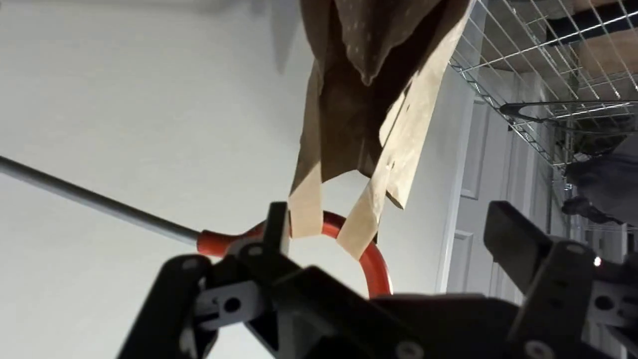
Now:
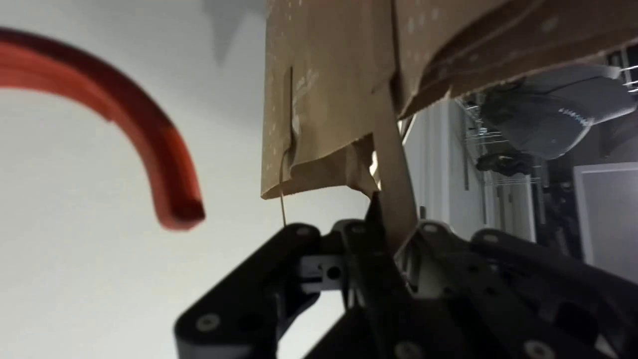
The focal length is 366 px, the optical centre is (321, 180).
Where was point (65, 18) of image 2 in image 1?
[243, 106]
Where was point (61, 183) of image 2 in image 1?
[230, 222]
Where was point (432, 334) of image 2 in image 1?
on the gripper
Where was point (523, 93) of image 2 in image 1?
[612, 161]
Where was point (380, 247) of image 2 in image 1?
on the gripper
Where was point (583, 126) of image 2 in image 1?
out of view
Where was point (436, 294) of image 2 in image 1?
on the gripper
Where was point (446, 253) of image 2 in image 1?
on the gripper
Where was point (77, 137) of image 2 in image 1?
[241, 190]
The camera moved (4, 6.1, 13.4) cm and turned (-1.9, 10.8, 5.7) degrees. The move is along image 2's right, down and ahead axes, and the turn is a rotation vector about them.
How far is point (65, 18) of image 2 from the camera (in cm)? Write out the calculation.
In image 1: (243, 106)
Lens distortion: small
Without the rotation = (243, 106) rotated by (1.9, -10.8, -5.7) degrees = (158, 100)
Parallax in x = 158 - 65 = 93 px
Pixels from centre = 158 - 321 = -163 px
Depth = (focal length · move right - pixels from centre · move ahead) / parallax = (366 · 4 - (-163) · 13.4) / 93 = (1464 - (-2184.2)) / 93 = 3648.2 / 93 = 39.2 cm
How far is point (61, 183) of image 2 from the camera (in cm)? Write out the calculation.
In image 1: (230, 222)
Lens distortion: small
Without the rotation = (230, 222) rotated by (1.9, -10.8, -5.7) degrees = (157, 225)
Parallax in x = 157 - 61 = 96 px
Pixels from centre = 157 - 321 = -164 px
Depth = (focal length · move right - pixels from centre · move ahead) / parallax = (366 · 4 - (-164) · 13.4) / 96 = (1464 - (-2197.6)) / 96 = 3661.6 / 96 = 38.1 cm
